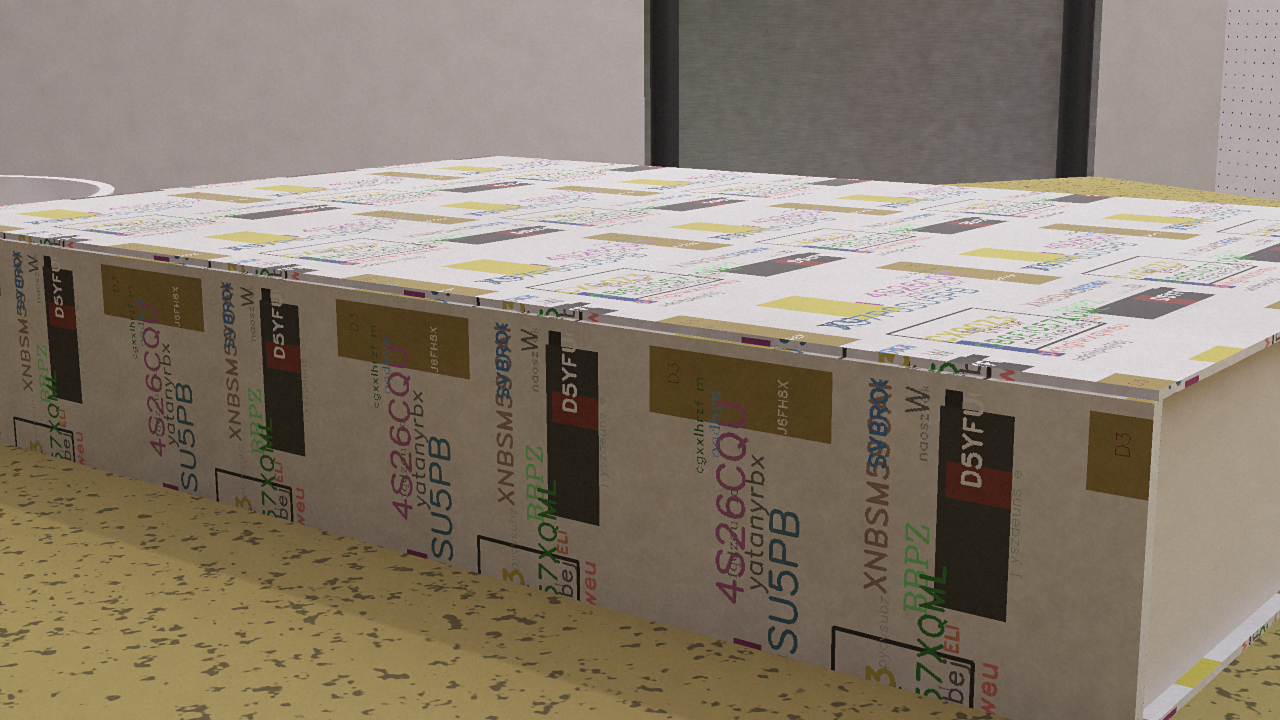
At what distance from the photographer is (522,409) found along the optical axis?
192 millimetres

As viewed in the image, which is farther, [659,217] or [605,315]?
[659,217]

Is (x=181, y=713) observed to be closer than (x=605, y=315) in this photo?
Yes

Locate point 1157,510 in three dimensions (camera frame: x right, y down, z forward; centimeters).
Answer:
(4.9, 1.4, 15.5)

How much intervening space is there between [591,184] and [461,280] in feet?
0.388

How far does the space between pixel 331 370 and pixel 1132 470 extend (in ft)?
0.348

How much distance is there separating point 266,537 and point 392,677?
0.052 metres

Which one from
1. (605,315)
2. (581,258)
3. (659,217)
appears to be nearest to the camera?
(605,315)

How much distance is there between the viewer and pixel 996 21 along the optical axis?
1.497 m

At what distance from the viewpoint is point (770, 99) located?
1.555 metres

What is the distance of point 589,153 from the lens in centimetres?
300.2

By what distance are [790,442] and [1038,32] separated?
4.591 feet

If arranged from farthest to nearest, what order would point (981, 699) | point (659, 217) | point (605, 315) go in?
1. point (659, 217)
2. point (605, 315)
3. point (981, 699)

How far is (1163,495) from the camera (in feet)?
0.512

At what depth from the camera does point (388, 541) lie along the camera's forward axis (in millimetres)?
211

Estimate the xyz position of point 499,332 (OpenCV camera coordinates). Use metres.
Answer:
(-0.016, -0.003, 0.193)

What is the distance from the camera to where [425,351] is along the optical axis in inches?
7.91

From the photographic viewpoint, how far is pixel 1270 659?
174mm

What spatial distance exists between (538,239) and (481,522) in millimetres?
59

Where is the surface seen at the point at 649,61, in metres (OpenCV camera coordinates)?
(0.009, -0.285, 1.573)

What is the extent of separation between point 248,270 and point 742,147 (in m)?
1.371

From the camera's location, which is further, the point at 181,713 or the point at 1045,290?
the point at 1045,290

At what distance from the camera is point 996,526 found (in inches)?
6.18
